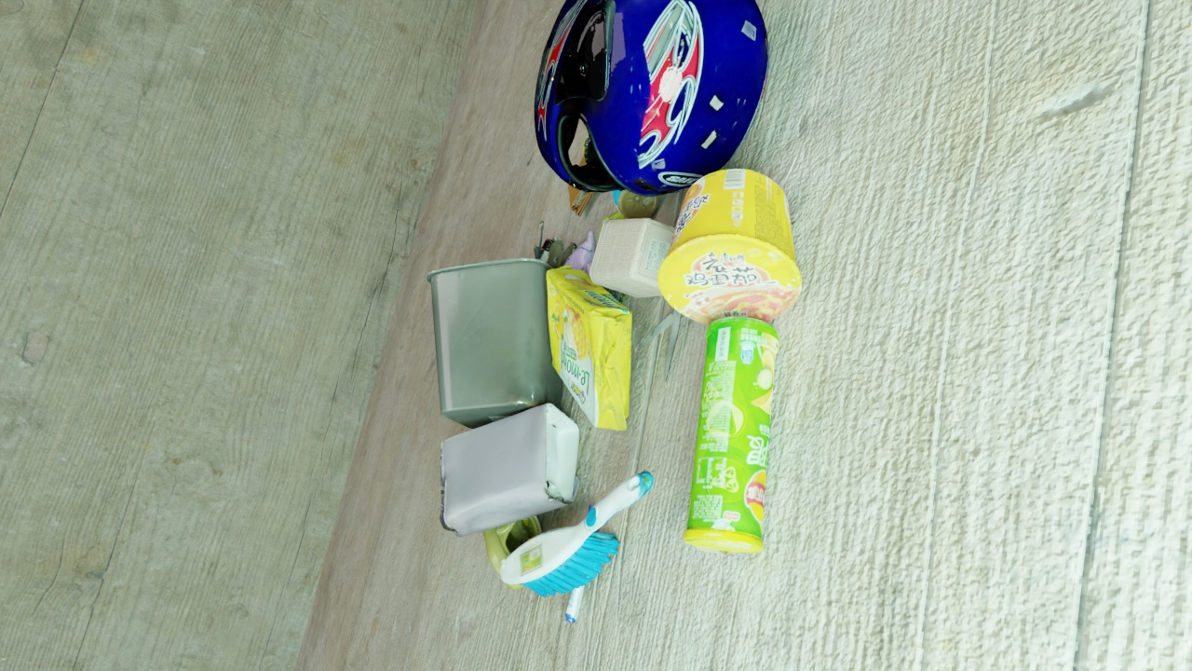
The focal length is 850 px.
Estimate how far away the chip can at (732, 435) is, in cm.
80.5
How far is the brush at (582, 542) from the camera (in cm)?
99.4
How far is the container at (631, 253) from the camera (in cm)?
109.1
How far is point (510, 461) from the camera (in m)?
1.16
